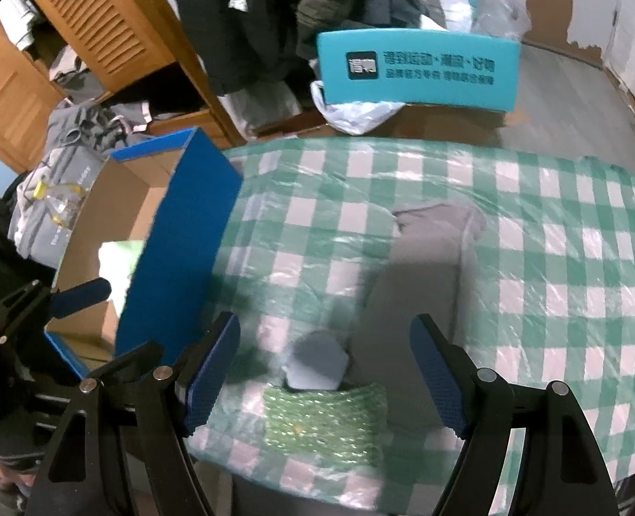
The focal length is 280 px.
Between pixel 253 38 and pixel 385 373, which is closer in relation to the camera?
pixel 385 373

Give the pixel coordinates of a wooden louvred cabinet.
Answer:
[100,21]

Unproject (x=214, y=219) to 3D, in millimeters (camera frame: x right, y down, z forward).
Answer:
(-126, -45, 322)

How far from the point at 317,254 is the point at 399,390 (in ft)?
0.531

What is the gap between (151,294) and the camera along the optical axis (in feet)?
0.772

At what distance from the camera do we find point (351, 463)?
205 millimetres

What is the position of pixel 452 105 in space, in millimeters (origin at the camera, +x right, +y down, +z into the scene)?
(233, -262, 389)

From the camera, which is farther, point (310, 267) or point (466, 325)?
point (310, 267)

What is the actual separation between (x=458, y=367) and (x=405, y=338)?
5.89 inches

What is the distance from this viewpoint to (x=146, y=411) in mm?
57

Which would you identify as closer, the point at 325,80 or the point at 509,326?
the point at 509,326

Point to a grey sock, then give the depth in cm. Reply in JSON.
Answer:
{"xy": [420, 279], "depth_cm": 22.5}

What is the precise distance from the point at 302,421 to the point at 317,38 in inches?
20.56

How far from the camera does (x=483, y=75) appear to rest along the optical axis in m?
0.326

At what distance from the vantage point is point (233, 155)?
38.5 cm

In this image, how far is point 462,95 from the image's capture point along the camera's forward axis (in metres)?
0.368

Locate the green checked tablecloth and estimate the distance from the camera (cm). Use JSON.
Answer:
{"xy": [563, 243], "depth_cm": 22.6}

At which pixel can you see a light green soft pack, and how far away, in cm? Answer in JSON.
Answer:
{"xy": [120, 254], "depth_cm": 33.0}

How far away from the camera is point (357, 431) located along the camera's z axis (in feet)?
0.670

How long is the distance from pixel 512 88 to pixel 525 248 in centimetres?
30.5

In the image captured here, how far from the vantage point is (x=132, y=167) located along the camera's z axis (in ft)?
1.234
